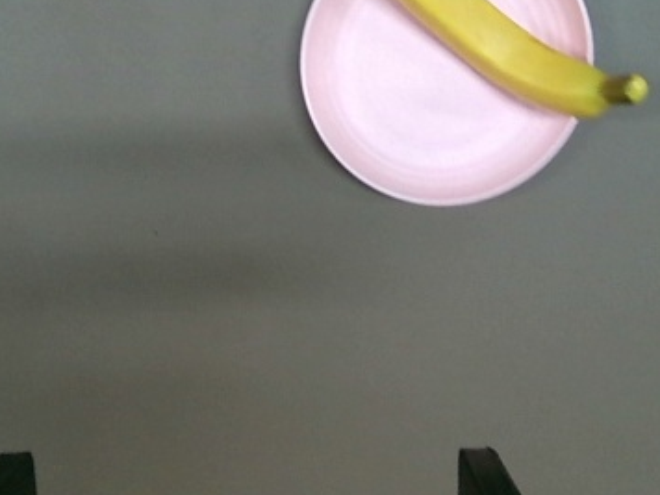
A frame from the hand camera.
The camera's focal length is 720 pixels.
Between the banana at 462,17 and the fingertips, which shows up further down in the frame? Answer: The fingertips.
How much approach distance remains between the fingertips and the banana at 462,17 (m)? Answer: 0.327
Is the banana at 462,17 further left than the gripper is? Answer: No.
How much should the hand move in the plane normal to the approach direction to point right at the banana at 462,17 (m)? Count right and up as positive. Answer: +0.124, +0.144
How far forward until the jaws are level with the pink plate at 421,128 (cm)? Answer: 36.1
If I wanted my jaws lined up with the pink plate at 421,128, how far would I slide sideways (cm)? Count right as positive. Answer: +10.5
